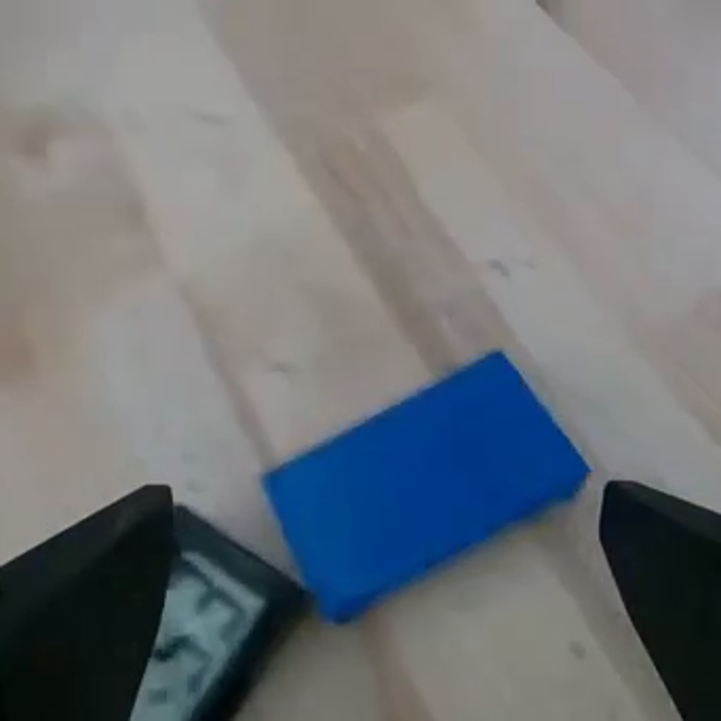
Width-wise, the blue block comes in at 34 millimetres.
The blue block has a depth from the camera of 144 millimetres.
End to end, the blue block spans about 61 millimetres.
